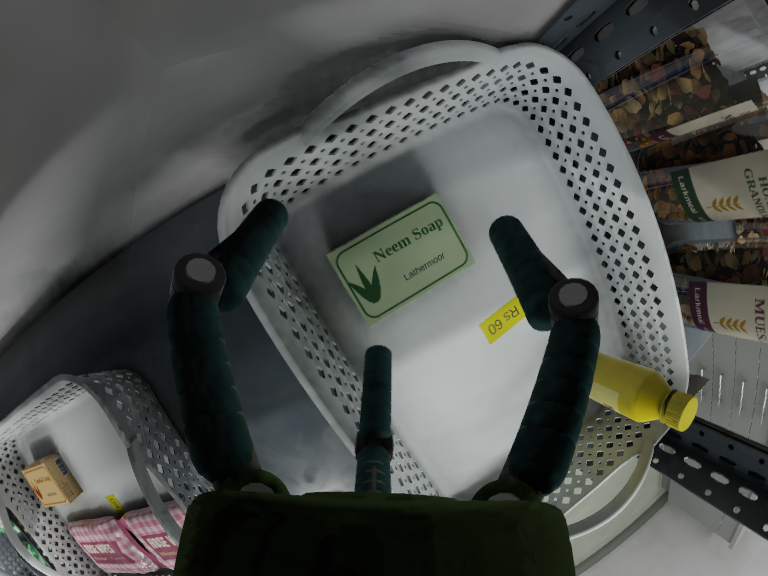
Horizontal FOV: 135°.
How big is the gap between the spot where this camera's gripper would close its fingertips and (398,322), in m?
0.11

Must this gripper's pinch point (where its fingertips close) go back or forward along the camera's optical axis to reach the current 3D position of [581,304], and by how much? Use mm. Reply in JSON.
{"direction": "back", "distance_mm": 60}

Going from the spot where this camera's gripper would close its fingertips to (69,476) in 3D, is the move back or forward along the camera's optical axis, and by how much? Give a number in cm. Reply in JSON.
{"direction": "forward", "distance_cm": 6.9}

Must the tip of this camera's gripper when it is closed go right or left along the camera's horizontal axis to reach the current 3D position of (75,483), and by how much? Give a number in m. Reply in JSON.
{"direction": "left", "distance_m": 0.356}

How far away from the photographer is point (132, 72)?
7.5cm

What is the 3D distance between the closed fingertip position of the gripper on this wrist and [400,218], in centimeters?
8.6

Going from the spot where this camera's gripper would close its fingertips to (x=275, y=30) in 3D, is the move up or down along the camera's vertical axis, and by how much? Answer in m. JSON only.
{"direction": "up", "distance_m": 0.100}

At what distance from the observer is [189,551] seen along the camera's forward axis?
31 millimetres

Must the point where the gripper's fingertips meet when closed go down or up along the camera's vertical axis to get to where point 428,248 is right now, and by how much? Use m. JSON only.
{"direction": "up", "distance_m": 0.022}

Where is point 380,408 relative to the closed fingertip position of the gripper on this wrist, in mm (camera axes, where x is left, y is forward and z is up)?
(2, 5, -56)

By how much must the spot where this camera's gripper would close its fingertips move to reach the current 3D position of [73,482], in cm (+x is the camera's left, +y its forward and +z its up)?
(35.6, 7.0, -22.6)

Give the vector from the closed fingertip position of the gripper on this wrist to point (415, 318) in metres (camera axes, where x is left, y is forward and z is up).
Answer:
(-0.023, 0.110, -0.026)

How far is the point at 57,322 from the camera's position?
0.663 ft

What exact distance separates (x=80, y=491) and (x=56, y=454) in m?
0.05

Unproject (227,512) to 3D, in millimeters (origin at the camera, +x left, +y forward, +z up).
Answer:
(21, 33, -31)

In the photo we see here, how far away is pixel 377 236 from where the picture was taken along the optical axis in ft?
0.67

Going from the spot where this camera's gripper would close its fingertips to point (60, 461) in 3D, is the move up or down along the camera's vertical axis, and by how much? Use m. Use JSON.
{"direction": "down", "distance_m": 0.201}

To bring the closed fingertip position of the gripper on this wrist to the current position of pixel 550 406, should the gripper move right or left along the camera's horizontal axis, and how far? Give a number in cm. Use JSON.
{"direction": "right", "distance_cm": 3.4}
